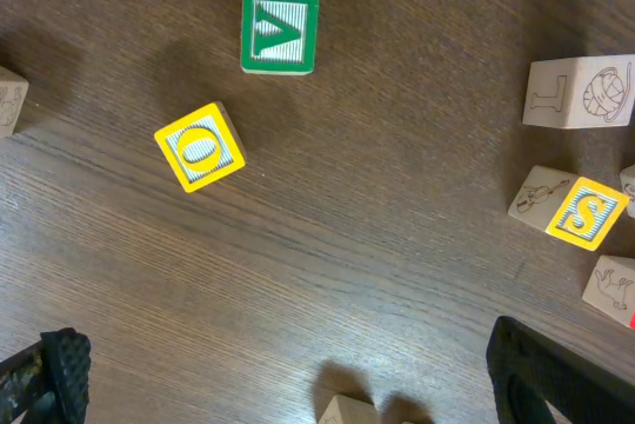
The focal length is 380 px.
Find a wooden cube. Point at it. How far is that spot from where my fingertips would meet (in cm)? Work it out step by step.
Where the fingertips would meet: pixel (273, 347), depth ≈ 9.5 cm
Wooden cube: pixel (620, 284), depth ≈ 21.1 cm
Forward = object depth - fingertip depth = 21.1 - 9.5 = 11.6 cm
Right of the fingertips ≈ 19.3 cm
Down from the fingertips ≈ 0.7 cm
Total distance = √(forward² + right² + down²) = √(11.6² + 19.3² + 0.7²) = 22.5 cm
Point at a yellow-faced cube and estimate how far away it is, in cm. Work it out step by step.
Position in the image: (199, 140)
Opposite edges: (186, 117), (218, 178)
Span in pixels = √((218 - 186)² + (178 - 117)²) = 69 px
Physical span ≈ 2.9 cm
Distance = focal length · physical span / span in pixels = 380 · 2.9 / 69 = 16.0 cm
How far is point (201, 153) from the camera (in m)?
0.167
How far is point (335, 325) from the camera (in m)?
0.231
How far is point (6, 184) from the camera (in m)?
0.196
